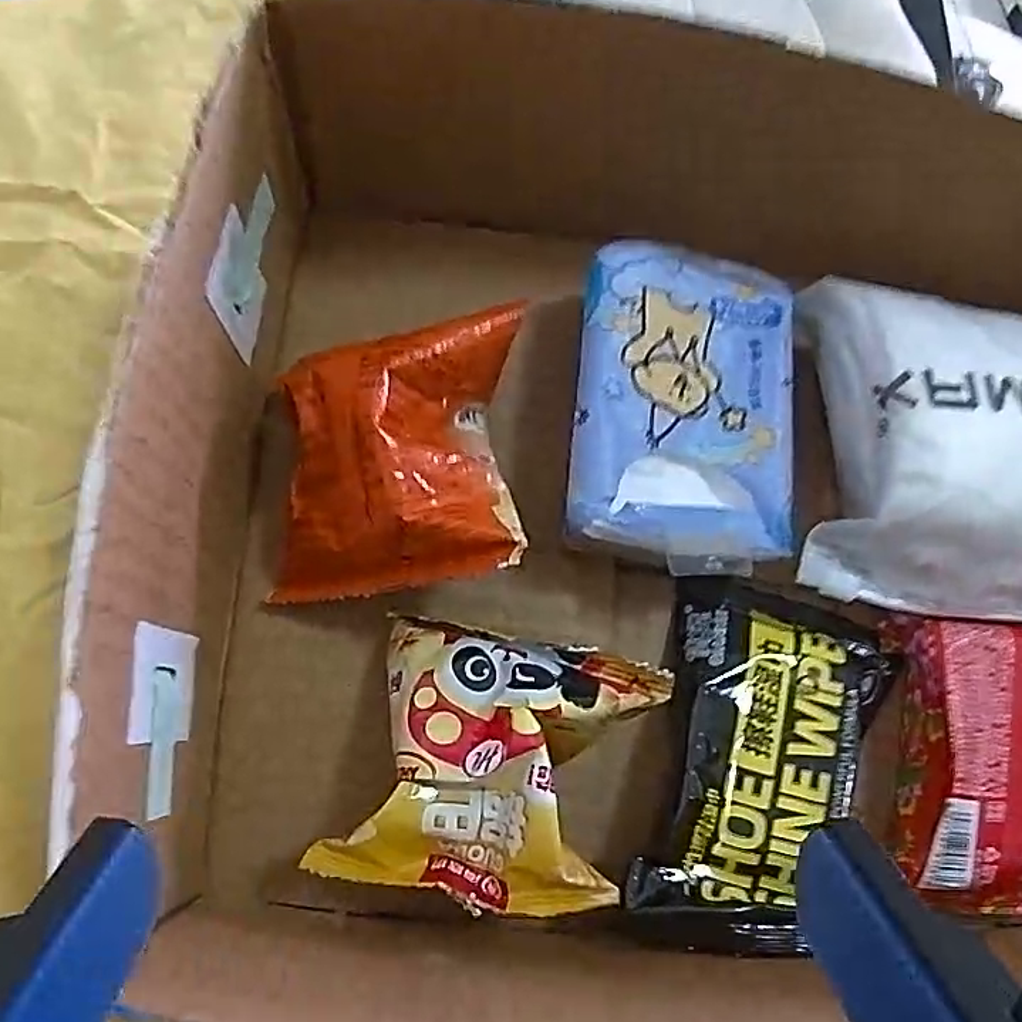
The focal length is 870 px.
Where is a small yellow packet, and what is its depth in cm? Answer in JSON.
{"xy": [485, 715], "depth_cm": 21.7}
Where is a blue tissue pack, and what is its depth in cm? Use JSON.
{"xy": [682, 361], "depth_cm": 25.1}
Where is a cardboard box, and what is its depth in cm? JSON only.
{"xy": [431, 157], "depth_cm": 25.4}
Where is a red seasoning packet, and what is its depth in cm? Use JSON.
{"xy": [982, 798], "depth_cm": 22.8}
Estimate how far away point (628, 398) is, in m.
0.245
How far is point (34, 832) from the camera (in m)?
0.236
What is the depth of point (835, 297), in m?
0.250
